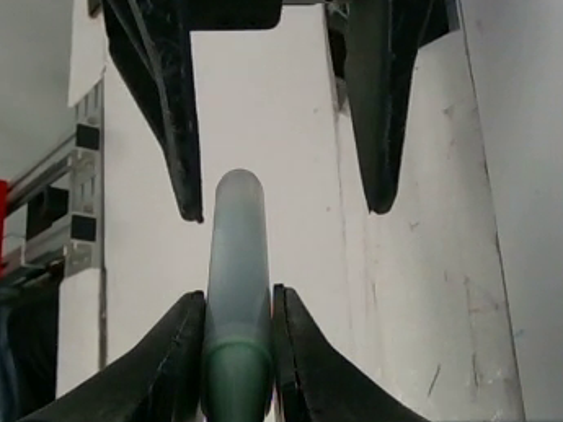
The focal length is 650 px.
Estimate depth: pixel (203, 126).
From the viewpoint of this photo, pixel (203, 126) is 59.8 centimetres away.
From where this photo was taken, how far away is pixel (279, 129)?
Pixel (279, 129) appears at a camera distance of 50.7 centimetres.
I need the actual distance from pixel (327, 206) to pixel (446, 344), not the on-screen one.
A string stretched from pixel (327, 206) to pixel (446, 344) would measure 13.6 centimetres.
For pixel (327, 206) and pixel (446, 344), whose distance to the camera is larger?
In terms of distance to the camera, between pixel (327, 206) and pixel (446, 344) the larger belongs to pixel (327, 206).
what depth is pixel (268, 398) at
Measured from the camera, pixel (268, 398) is 12.1 centimetres away.
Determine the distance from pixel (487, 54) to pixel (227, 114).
The 3D distance between pixel (487, 54) and pixel (227, 114) comes to 26.2 centimetres.
